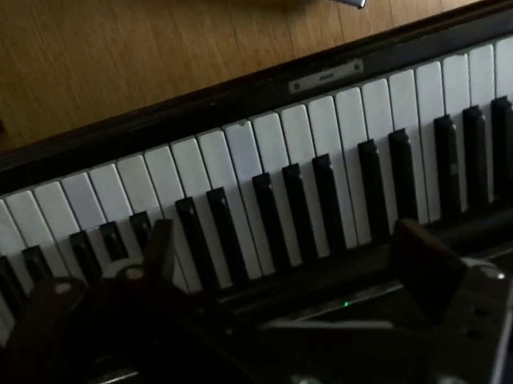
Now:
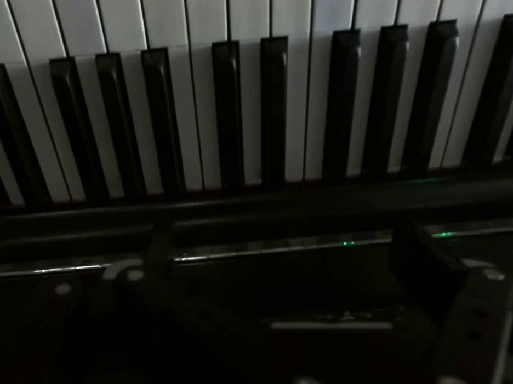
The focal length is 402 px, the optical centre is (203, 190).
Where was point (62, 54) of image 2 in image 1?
[77, 230]
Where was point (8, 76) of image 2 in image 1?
[41, 251]
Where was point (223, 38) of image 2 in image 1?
[182, 197]
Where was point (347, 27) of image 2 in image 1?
[260, 174]
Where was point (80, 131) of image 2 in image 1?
[96, 278]
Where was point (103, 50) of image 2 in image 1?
[104, 221]
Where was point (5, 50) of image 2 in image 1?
[39, 236]
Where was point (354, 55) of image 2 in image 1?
[268, 191]
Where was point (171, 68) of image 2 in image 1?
[151, 223]
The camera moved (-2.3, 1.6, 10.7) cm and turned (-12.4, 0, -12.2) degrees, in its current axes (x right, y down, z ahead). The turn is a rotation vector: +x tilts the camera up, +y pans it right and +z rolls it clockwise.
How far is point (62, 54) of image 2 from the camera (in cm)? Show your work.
Match in image 1: (77, 230)
Lens distortion: small
With the camera's turn undone = (77, 230) rotated by (12.4, 0, 12.2) degrees = (80, 115)
Parallax in y = 115 - 54 = 61 px
Pixels from centre = 115 - 190 = -75 px
Depth = (focal length × move down - pixels from centre × move ahead) / parallax = (402 × 1.6 - (-75) × 10.7) / 61 = (643.2 - (-802.5)) / 61 = 1445.7 / 61 = 23.7 cm
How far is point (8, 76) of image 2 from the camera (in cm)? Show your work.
Match in image 1: (41, 251)
Lens distortion: small
With the camera's turn undone = (41, 251) rotated by (12.4, 0, 12.2) degrees = (41, 129)
Parallax in y = 129 - 76 = 53 px
Pixels from centre = 129 - 190 = -61 px
Depth = (focal length × move down - pixels from centre × move ahead) / parallax = (402 × 1.6 - (-61) × 10.7) / 53 = (643.2 - (-652.7)) / 53 = 1295.9 / 53 = 24.5 cm
